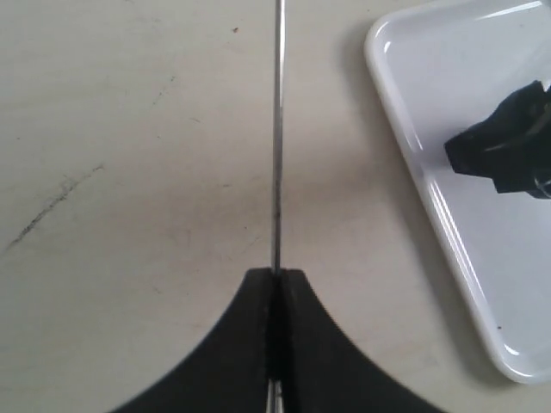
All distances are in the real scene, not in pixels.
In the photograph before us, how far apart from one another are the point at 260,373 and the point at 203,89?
0.22 meters

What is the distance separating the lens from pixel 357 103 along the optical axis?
289mm

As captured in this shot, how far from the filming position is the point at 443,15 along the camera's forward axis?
0.31 meters

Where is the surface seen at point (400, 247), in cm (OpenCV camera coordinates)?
(8.2, 3.9, 27.6)

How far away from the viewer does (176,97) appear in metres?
0.27

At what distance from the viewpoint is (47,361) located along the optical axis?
225mm

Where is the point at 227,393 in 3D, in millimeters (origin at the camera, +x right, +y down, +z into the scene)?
(-7, 30, 62)

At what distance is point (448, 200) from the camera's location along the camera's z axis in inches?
11.30

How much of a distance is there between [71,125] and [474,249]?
26.5 centimetres

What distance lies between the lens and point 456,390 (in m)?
0.27

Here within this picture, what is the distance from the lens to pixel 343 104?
11.28 inches

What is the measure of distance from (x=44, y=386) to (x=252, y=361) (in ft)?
0.67

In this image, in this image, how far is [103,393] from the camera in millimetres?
227

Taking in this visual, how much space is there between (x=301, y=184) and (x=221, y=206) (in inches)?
2.08

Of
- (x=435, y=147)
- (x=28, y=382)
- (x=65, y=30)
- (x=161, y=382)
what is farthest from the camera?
(x=435, y=147)

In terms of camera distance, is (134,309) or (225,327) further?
(134,309)

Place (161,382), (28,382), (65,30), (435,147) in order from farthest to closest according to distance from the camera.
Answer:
(435,147) > (65,30) > (28,382) > (161,382)

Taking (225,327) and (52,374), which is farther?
(52,374)

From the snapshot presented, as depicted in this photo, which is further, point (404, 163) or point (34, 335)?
point (404, 163)

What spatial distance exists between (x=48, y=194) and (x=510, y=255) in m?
0.29

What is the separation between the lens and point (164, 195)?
0.825 ft

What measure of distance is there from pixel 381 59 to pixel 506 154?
0.11 m

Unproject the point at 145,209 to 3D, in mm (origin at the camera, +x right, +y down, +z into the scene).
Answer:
(-75, 13, 248)
